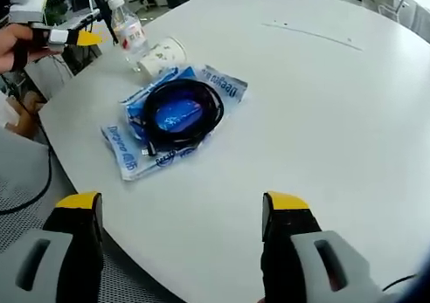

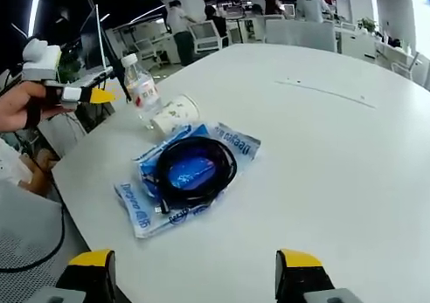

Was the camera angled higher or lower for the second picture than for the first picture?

Higher.

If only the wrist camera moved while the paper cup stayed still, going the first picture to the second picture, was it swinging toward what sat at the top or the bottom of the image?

The top.

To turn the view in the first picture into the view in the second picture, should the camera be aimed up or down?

Up.

